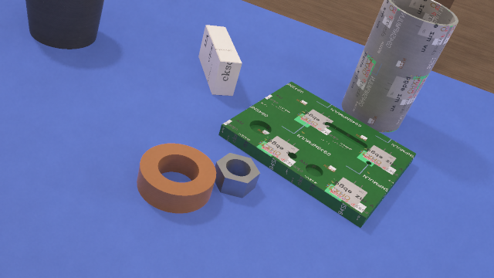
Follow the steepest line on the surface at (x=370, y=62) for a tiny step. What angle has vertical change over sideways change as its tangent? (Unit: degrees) 89
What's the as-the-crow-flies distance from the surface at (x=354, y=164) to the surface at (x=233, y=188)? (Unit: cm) 13
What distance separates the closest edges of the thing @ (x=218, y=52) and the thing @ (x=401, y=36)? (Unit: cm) 12
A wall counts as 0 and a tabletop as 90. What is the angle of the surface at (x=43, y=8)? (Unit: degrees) 5
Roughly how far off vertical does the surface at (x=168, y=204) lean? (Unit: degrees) 0
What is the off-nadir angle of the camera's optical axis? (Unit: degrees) 54
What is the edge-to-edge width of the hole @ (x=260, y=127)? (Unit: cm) 2
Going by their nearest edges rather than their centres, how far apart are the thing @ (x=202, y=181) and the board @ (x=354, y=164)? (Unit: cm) 5
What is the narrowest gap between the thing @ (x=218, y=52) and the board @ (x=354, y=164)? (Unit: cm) 3
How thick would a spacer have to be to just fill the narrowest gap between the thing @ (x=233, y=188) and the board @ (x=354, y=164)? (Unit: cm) 2
